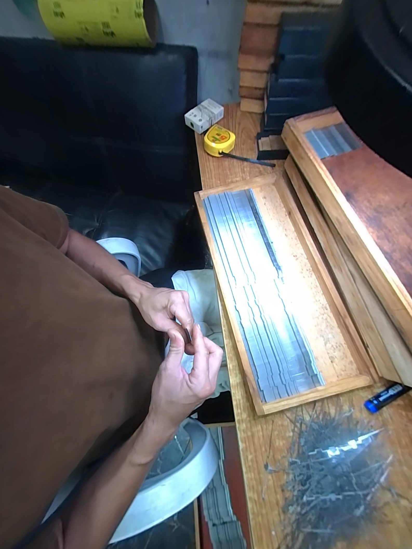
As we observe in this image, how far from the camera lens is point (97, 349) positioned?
0.842ft

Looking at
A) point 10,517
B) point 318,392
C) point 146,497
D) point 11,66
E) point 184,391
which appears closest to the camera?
point 10,517

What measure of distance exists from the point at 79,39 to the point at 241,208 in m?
0.745

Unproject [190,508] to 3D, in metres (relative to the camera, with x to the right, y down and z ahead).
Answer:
(-0.070, 1.047, 0.832)

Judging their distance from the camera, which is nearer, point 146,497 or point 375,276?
point 375,276

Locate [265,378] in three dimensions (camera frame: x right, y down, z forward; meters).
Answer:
(0.099, 0.174, 0.311)

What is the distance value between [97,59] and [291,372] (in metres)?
1.032

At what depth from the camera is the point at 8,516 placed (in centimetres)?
14.6

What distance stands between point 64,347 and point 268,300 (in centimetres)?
31.1

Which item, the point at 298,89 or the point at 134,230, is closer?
the point at 298,89

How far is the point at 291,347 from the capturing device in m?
0.325

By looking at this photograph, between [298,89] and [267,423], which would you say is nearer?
[267,423]

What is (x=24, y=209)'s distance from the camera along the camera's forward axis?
0.252 meters

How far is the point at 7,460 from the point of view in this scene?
0.486ft

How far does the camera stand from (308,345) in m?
0.329

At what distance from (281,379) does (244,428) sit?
0.099 m

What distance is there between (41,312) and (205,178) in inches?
16.32

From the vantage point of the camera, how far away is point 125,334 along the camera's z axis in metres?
0.330

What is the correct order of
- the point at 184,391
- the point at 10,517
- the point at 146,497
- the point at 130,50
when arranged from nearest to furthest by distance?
1. the point at 10,517
2. the point at 184,391
3. the point at 146,497
4. the point at 130,50

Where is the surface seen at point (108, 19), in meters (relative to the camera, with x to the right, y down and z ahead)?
(-0.274, -0.720, 0.525)

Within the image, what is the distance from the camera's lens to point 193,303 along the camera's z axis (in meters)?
0.520

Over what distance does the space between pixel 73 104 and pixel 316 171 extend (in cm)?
95.5

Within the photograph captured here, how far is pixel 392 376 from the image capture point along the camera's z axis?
270 millimetres
